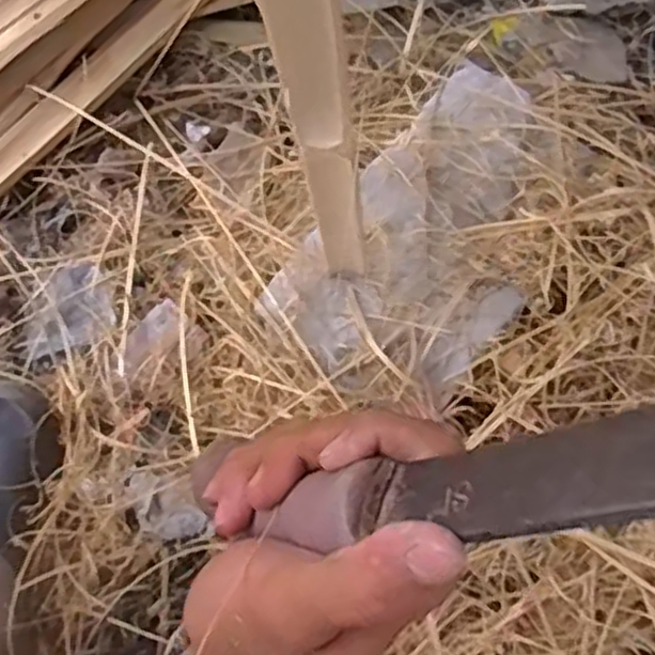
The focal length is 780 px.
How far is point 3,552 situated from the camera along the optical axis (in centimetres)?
63.0

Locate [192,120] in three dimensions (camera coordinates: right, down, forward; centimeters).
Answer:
(-15.0, -23.0, 84.5)

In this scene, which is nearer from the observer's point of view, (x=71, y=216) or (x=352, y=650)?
(x=352, y=650)

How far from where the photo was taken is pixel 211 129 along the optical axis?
832mm

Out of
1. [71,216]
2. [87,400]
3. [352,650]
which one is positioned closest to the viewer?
[352,650]

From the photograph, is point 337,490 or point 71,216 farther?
point 71,216

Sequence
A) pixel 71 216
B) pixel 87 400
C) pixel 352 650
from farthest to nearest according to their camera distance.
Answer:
pixel 71 216 → pixel 87 400 → pixel 352 650

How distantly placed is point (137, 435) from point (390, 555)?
517mm

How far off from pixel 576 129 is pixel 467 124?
0.372 feet

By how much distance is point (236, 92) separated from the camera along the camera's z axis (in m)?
0.865

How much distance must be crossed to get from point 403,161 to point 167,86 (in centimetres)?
30.0

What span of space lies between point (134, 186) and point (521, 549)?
1.677ft

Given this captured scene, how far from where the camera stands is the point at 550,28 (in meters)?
0.914

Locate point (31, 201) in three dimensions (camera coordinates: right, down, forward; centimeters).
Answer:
(-30.9, -13.2, 79.1)

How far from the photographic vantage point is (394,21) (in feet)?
2.961

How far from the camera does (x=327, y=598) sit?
233 mm

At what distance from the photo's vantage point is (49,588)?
66.2 centimetres

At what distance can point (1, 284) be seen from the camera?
748mm

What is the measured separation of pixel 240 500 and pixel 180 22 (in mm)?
686

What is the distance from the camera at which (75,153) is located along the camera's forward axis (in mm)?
811

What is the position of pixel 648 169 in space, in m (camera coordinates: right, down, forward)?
(0.307, -0.153, 0.757)

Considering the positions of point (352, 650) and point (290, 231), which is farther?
point (290, 231)

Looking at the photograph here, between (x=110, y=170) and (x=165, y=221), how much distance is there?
85mm
